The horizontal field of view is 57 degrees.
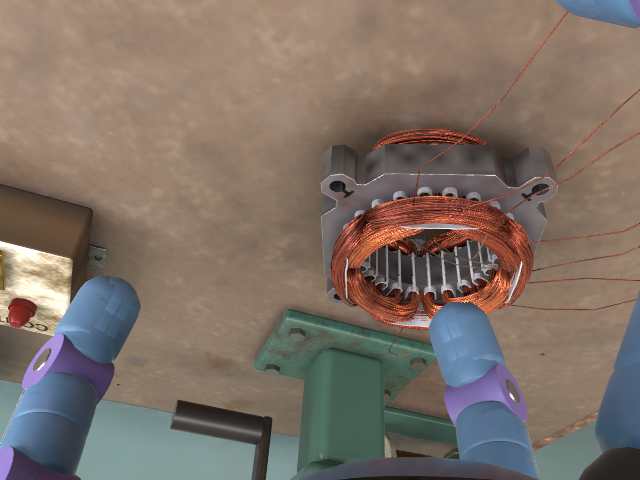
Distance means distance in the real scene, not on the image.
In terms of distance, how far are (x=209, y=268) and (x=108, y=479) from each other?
1.123ft

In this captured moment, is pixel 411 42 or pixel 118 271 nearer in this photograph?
pixel 411 42

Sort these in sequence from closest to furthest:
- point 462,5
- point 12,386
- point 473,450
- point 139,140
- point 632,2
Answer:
point 632,2
point 473,450
point 462,5
point 139,140
point 12,386

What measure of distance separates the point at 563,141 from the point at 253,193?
0.185 m

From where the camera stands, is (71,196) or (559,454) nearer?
(71,196)

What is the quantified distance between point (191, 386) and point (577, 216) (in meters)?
0.409

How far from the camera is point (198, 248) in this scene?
42.5cm

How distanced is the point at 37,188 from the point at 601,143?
1.130 feet

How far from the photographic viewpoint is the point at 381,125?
12.90 inches

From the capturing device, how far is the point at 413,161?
0.979 feet

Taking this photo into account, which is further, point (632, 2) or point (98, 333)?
point (98, 333)

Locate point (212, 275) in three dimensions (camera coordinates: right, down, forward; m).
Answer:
(-0.082, 0.027, 0.450)

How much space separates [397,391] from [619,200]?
0.281 meters

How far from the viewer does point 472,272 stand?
0.353m

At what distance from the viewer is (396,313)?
35.5 cm

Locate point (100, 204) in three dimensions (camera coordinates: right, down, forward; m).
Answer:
(-0.146, -0.024, 0.394)

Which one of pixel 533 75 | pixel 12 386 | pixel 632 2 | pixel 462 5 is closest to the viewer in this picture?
pixel 632 2

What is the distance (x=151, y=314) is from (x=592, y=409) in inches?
17.23

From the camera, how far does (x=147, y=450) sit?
0.673 m

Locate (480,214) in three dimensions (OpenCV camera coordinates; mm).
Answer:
(78, -12, 287)

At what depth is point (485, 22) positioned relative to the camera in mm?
276

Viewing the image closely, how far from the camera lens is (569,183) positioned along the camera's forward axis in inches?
13.91

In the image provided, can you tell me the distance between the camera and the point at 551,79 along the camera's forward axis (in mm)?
298
